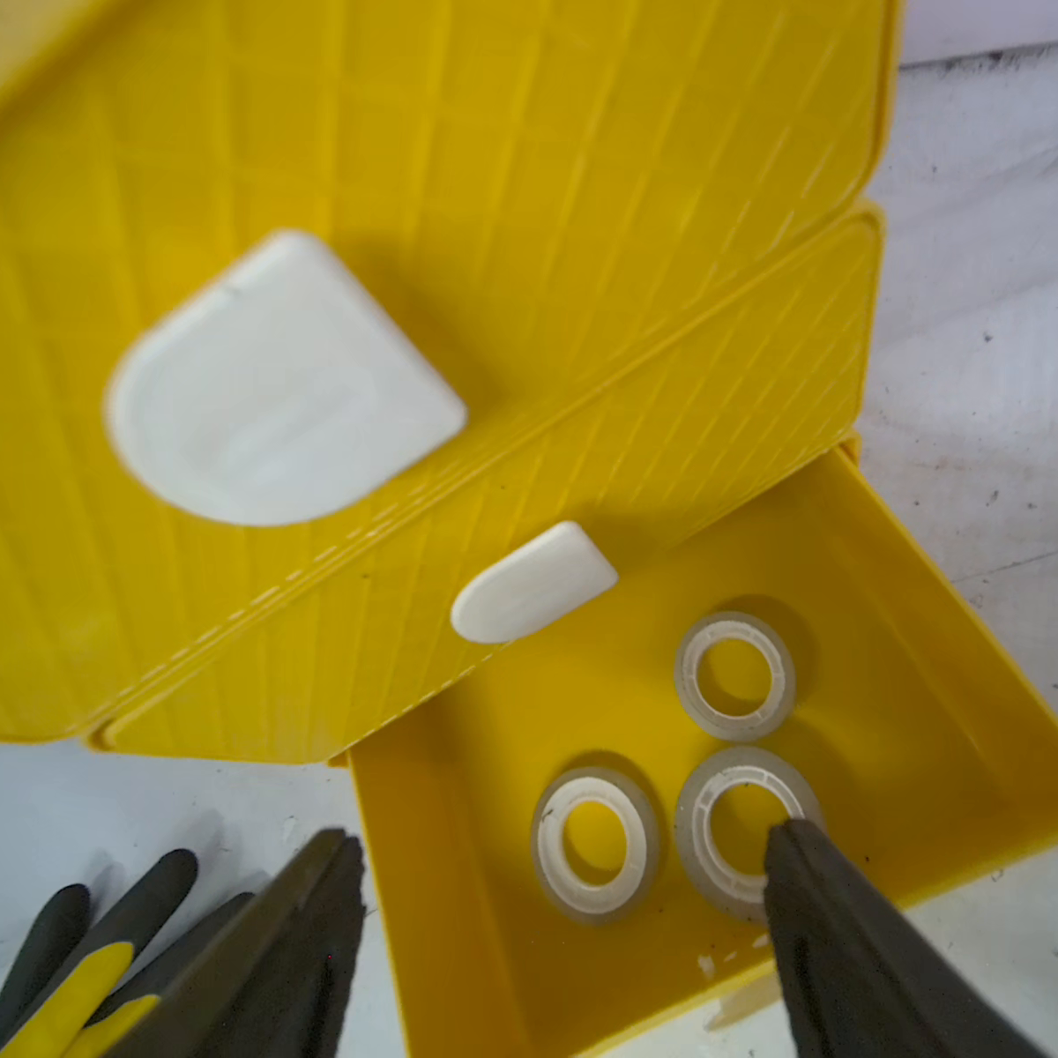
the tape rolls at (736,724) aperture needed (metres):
0.04
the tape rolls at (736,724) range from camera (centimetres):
21
